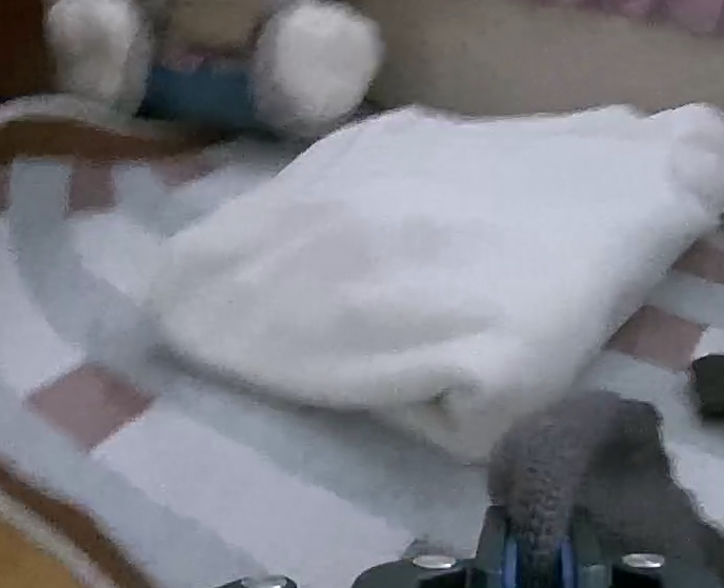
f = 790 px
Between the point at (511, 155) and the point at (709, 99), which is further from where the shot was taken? The point at (709, 99)
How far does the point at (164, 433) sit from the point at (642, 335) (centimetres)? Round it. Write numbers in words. Thirty-two centimetres
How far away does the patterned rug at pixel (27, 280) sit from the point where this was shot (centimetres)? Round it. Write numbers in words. Forty-nine centimetres
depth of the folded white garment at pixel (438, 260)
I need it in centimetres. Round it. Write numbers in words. Forty-four centimetres
